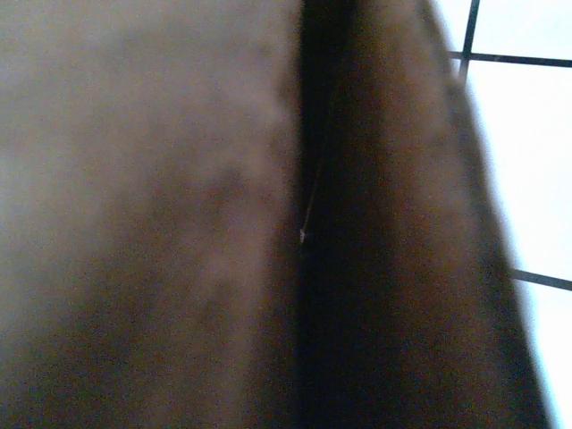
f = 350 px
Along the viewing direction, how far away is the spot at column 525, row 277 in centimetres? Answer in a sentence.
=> It's roughly 14.4 cm from the lens.
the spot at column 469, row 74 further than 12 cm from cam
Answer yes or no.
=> yes
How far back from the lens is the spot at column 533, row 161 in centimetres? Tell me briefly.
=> Maybe 15.2 cm.
